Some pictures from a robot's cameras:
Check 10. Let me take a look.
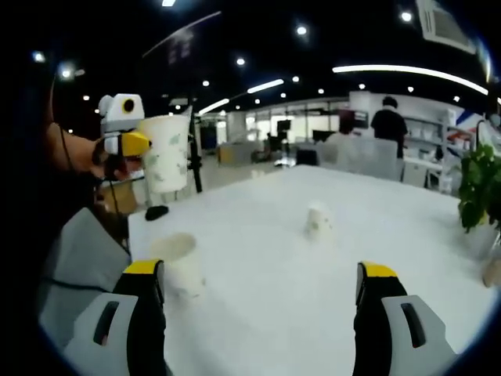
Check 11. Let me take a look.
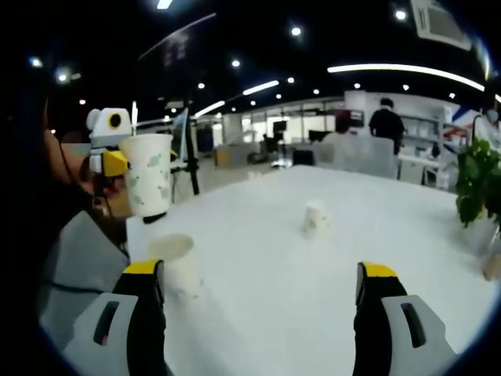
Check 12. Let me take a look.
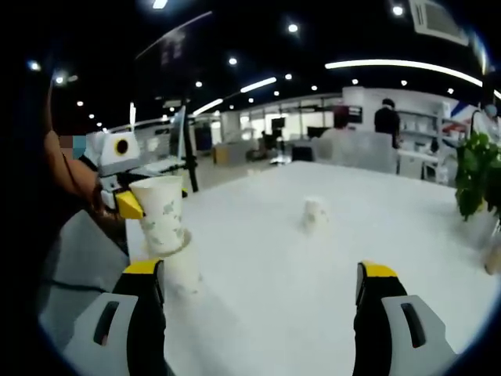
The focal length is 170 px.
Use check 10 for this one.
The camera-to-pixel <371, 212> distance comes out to 0.470m.
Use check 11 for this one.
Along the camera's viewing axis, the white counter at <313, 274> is 0.262m out.
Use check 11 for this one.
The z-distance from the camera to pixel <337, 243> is 0.341m.
